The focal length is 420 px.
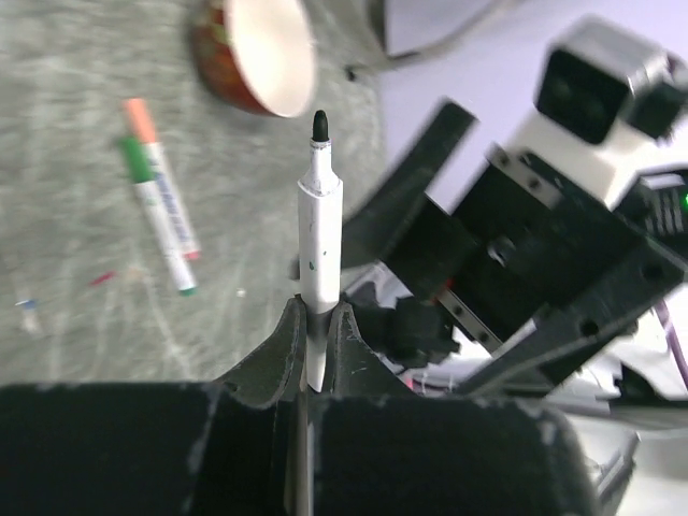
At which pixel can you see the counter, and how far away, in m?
[65,161], 0.251 m

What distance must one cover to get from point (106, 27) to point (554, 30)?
0.615 metres

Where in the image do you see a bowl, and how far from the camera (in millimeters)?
(259, 55), 382 millimeters

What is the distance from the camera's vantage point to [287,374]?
8.3 centimetres

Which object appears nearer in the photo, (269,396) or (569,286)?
(269,396)

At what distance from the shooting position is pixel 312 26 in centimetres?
50.6

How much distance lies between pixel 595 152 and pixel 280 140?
31.9 centimetres

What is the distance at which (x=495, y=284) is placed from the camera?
22.5 cm

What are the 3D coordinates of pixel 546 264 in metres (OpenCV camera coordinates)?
(0.099, 0.002, 0.203)

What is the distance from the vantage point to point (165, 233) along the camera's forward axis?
1.017 ft

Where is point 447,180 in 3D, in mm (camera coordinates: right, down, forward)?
(188, -144, 751)

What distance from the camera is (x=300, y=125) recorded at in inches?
19.08

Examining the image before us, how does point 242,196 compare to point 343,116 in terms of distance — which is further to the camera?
point 343,116

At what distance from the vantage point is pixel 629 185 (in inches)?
9.37

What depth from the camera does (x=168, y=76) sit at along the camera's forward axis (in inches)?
12.53

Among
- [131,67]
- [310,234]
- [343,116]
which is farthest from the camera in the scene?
[343,116]

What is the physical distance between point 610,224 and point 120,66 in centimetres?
30.9

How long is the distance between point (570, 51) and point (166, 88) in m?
0.273

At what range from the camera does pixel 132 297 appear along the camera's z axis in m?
0.292
